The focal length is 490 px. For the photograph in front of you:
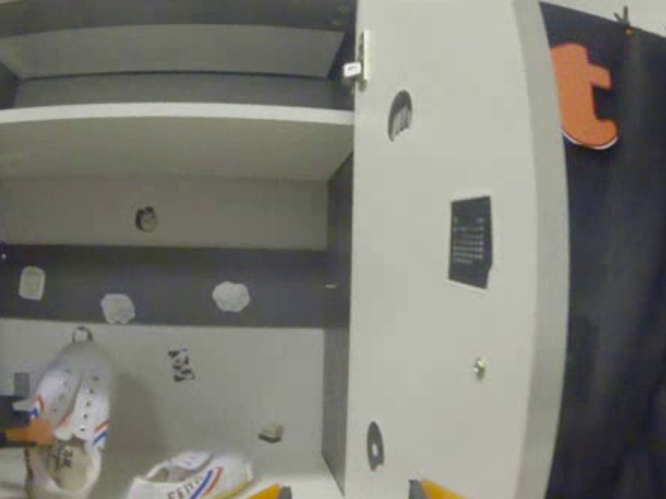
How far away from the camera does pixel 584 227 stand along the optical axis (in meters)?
0.812

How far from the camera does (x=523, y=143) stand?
0.167 m

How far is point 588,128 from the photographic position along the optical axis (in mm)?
835

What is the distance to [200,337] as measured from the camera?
643 mm

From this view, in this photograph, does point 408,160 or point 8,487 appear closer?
point 408,160

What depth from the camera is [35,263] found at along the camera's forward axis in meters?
0.604

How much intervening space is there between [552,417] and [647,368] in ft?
2.918

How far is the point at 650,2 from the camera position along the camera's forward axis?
98.5cm

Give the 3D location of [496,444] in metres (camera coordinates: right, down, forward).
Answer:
(0.064, 0.085, 0.167)

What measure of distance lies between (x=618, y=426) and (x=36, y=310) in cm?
107.0

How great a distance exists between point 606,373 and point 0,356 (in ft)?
3.424

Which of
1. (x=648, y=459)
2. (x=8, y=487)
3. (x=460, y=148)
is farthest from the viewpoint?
(x=648, y=459)

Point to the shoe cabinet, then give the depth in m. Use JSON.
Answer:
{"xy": [155, 142], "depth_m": 0.498}

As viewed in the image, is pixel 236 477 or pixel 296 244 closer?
pixel 236 477

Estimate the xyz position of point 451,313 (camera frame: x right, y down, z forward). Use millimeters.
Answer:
(56, 33, 220)

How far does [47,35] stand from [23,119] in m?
0.181

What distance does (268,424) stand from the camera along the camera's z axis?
64.7cm

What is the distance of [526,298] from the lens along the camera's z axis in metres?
0.161
